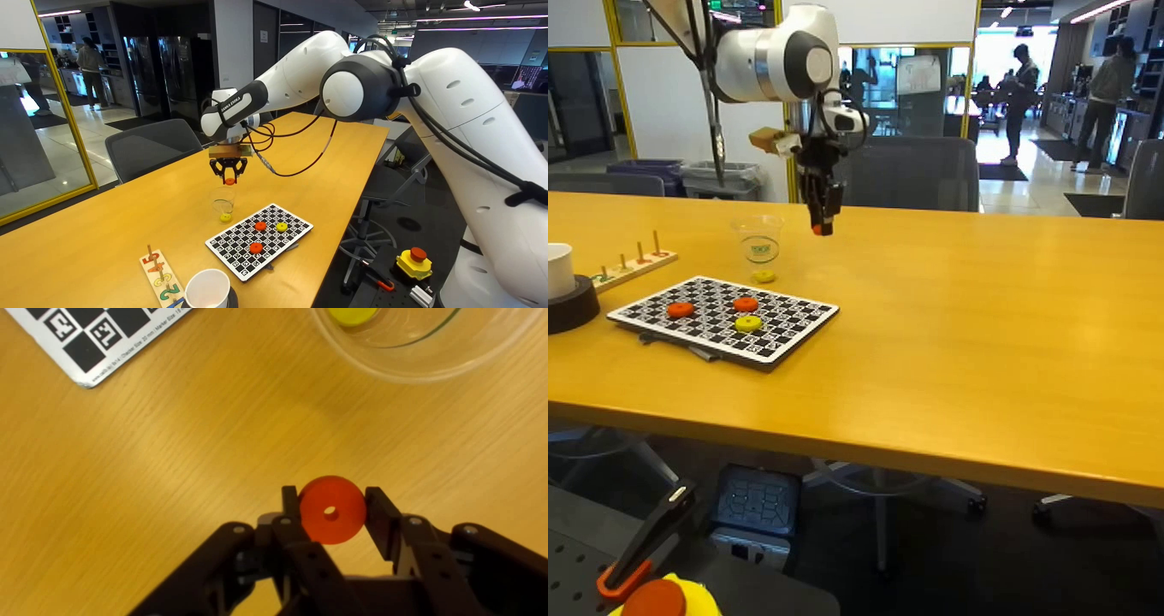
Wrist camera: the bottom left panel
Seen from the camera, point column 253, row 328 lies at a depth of 213 millimetres.
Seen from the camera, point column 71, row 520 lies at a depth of 265 millimetres.
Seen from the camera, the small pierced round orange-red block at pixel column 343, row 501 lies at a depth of 160 millimetres.
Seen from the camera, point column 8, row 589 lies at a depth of 290 millimetres.
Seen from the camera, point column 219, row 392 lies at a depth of 228 millimetres.
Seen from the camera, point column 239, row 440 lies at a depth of 242 millimetres.
